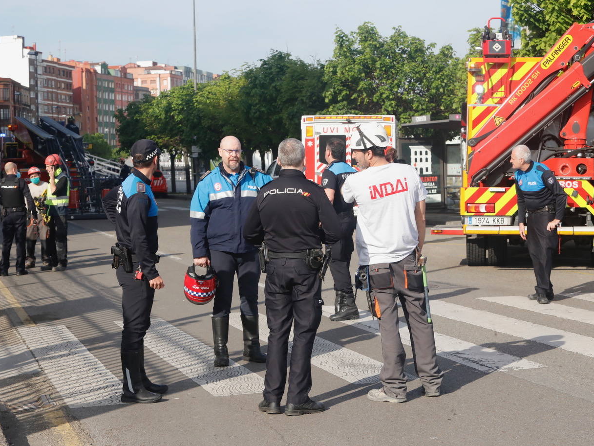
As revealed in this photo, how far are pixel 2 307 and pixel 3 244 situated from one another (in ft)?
11.8

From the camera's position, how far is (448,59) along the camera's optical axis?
31.9 m

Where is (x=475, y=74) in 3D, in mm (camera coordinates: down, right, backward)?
(-2273, 2737, -13167)

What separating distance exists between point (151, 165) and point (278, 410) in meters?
1.90

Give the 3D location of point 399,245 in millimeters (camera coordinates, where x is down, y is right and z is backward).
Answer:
(152, 702, -5893)

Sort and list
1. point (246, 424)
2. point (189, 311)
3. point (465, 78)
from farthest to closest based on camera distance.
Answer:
point (465, 78), point (189, 311), point (246, 424)

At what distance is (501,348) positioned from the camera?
7431mm

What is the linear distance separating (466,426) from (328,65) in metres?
28.3

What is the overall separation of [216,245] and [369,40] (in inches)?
1027

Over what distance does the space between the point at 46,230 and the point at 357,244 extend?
9.08 metres

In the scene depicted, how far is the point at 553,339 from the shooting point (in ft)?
25.5

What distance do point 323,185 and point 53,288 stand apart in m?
5.36

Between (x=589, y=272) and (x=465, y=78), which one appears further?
(x=465, y=78)

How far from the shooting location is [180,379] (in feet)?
21.9

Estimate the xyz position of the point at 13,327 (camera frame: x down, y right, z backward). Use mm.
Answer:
(1115, -3027, -9193)

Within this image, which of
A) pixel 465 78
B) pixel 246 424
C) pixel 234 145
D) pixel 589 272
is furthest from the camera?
pixel 465 78

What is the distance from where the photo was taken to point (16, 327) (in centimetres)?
916

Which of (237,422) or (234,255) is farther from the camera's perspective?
(234,255)

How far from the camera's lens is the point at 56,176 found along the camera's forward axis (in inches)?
556

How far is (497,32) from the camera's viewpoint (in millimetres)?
13729

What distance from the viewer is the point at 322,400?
235 inches

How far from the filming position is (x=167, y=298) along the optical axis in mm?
10925

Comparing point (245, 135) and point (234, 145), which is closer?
point (234, 145)
